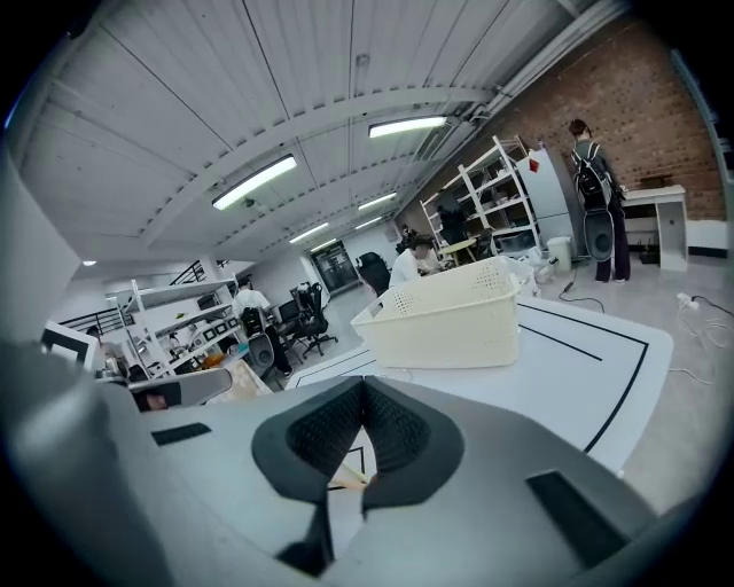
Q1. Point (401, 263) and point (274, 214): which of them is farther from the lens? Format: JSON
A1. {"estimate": "point (274, 214)"}

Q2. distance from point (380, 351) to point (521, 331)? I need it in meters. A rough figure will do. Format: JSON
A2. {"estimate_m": 0.3}

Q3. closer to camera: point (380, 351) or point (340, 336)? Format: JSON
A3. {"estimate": "point (380, 351)"}

